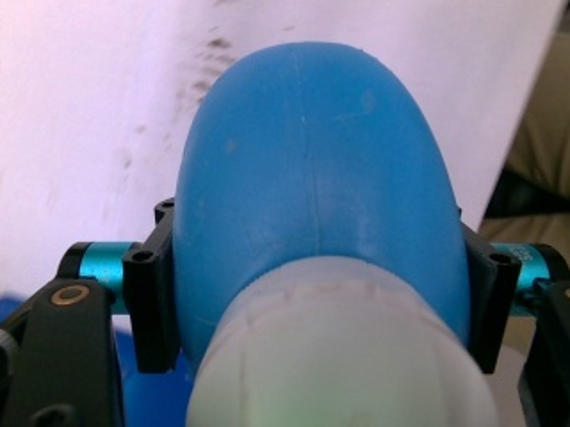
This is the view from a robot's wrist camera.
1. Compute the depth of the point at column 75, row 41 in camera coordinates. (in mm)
Roughly 311 mm
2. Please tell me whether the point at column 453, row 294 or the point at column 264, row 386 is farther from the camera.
The point at column 453, row 294
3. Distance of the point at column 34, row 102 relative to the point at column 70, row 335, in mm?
Roughly 338 mm
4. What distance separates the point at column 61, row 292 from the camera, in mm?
Roughly 72 mm
